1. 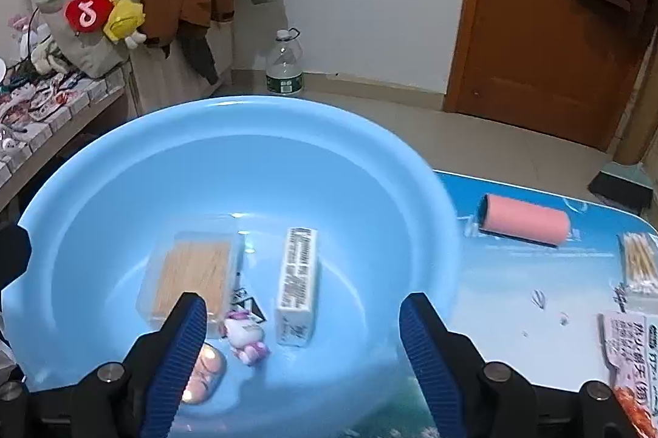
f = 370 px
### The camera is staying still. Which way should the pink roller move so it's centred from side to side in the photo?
left

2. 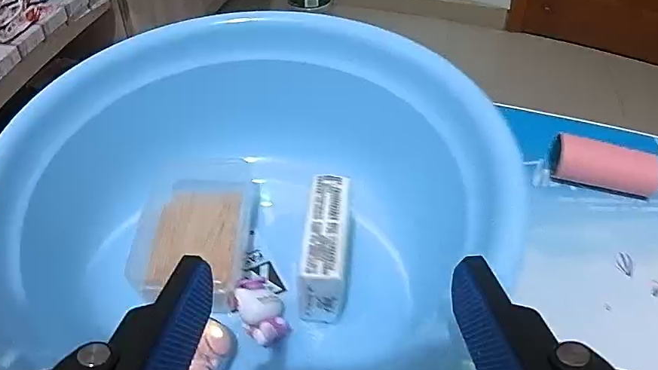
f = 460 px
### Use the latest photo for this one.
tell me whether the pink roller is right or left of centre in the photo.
right

